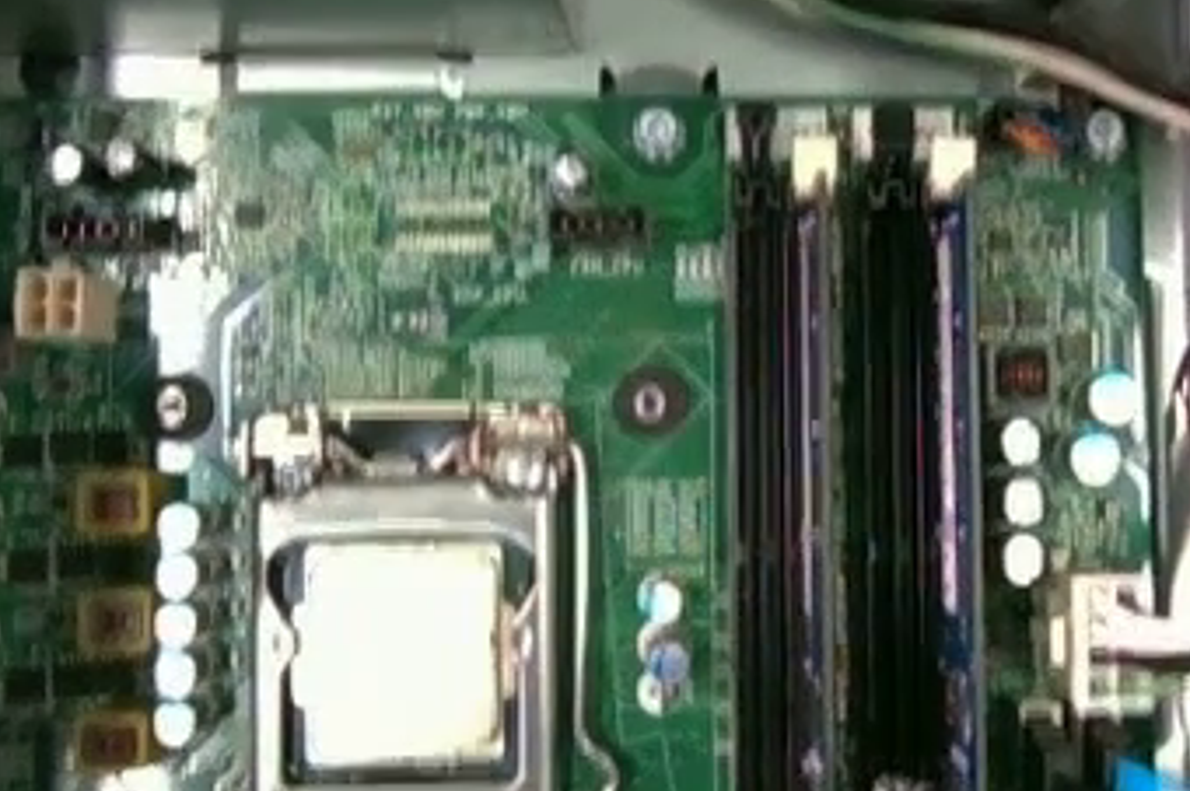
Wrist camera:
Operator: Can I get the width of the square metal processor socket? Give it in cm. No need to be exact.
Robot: 3
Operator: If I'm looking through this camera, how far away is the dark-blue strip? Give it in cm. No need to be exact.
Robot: 20
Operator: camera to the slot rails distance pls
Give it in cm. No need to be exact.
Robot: 22
